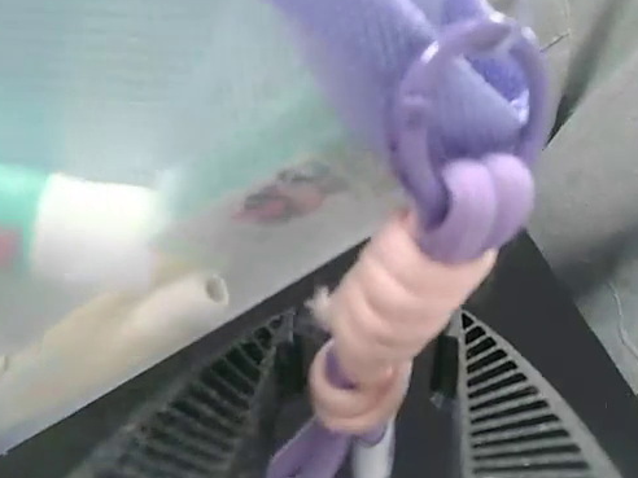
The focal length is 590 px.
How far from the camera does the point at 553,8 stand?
682mm

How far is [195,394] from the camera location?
0.105m

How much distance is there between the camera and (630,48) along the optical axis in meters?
0.618

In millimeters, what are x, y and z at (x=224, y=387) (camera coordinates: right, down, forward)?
(-17, 27, 107)

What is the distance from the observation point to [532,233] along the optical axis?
2.443 ft

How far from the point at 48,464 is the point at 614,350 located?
62.7 centimetres

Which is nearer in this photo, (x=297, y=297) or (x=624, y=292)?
(x=297, y=297)

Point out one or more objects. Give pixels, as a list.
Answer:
- pink pull cord (388, 297)

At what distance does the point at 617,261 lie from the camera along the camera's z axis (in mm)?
692

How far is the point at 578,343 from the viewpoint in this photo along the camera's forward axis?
1.690ft

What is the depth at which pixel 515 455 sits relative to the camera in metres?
0.090

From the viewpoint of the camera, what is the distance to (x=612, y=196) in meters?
0.653

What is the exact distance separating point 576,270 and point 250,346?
701mm

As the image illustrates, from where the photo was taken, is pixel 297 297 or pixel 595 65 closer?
pixel 297 297

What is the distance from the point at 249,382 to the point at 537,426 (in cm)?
5.1

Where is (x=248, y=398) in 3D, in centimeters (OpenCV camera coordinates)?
(-1.2, 2.8, 10.6)

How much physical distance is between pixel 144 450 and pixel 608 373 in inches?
19.95
